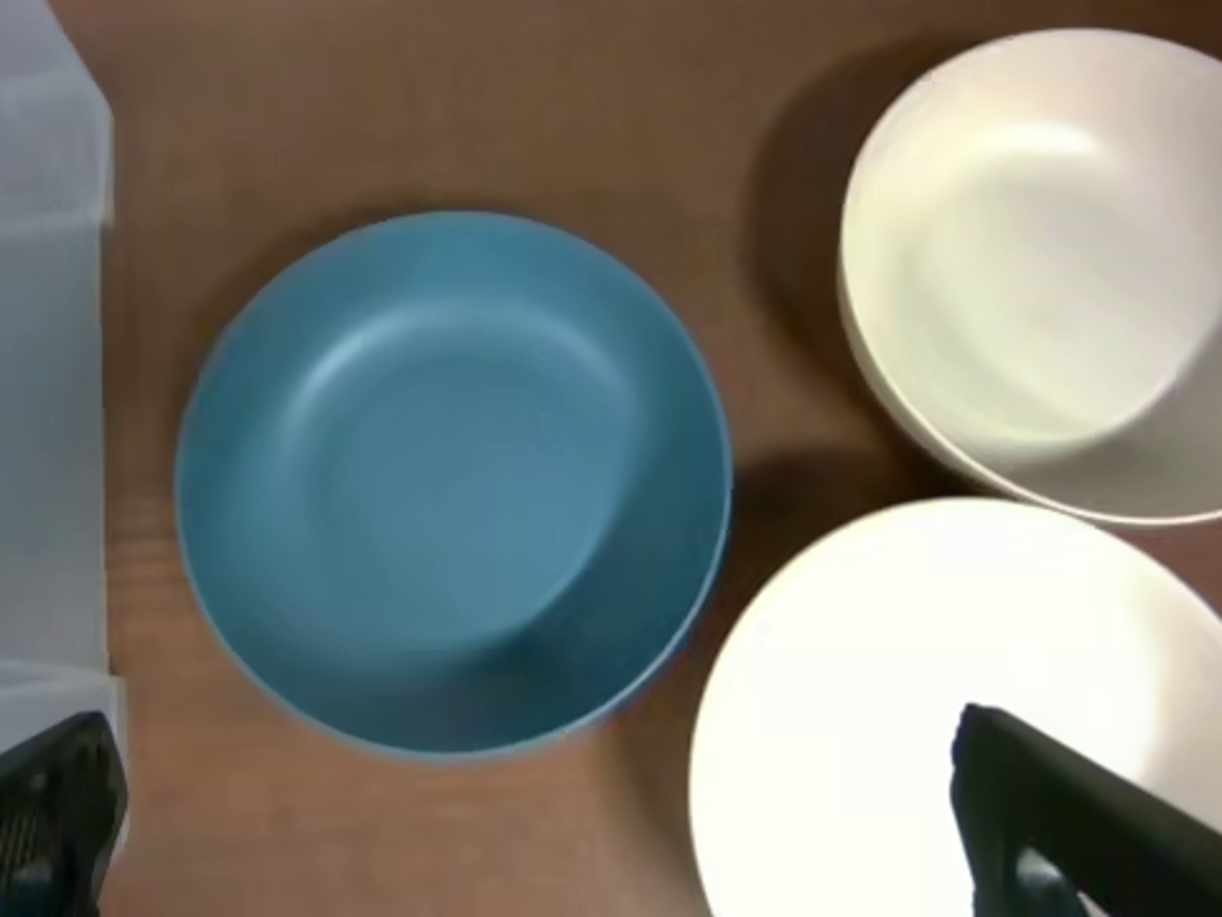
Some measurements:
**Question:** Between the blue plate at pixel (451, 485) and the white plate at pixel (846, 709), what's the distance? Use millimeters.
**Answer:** 181mm

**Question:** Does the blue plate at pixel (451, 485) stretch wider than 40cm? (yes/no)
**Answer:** no

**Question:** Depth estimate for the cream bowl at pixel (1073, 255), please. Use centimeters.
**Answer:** 36.7cm

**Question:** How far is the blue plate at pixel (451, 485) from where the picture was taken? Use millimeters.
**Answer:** 350mm

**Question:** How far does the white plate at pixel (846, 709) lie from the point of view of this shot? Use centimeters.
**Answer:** 32.3cm

